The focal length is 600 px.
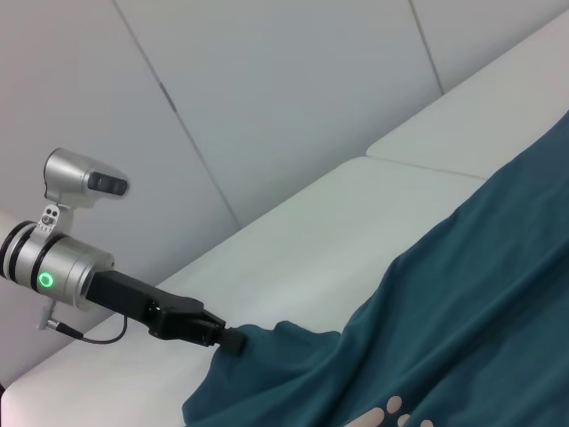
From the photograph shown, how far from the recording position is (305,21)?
0.873 metres

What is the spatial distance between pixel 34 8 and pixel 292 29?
0.339 m

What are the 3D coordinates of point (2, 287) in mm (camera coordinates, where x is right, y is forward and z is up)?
(-364, 784, -95)

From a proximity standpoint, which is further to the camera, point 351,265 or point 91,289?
point 351,265

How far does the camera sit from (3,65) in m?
0.746

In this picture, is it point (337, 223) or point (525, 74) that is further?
point (525, 74)

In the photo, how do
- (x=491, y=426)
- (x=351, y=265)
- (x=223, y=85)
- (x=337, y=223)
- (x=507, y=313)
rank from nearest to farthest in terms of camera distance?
(x=491, y=426) < (x=507, y=313) < (x=351, y=265) < (x=337, y=223) < (x=223, y=85)

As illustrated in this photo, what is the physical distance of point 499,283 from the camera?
0.506 metres

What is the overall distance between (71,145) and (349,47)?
0.420 meters

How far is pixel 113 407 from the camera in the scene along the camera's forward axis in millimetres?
632

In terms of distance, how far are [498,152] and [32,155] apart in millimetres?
578

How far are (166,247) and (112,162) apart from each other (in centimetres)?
14.7

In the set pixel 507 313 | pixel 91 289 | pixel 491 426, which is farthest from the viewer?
pixel 91 289

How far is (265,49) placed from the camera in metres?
0.866

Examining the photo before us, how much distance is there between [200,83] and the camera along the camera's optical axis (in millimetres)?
850

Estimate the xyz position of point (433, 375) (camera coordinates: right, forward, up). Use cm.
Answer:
(11.1, 45.7, -12.1)

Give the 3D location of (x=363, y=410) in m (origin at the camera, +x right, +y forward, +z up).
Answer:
(0.057, 0.442, -0.143)

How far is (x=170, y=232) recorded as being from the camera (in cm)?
88.8

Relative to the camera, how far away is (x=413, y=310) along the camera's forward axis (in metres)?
0.529

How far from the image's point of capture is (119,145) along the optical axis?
0.833m

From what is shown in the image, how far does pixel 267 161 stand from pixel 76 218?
28.5 cm

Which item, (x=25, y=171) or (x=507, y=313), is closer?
(x=507, y=313)

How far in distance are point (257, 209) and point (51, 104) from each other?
0.326m
